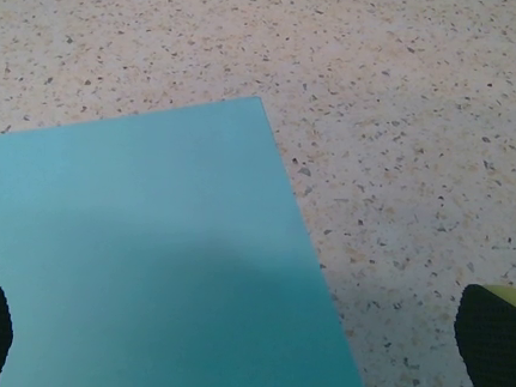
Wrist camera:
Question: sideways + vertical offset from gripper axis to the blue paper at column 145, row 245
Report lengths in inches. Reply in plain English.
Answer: It's 1.3 inches to the left and 1.9 inches down.

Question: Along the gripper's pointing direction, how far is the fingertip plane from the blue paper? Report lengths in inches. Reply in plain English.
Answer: Around 3.1 inches forward.

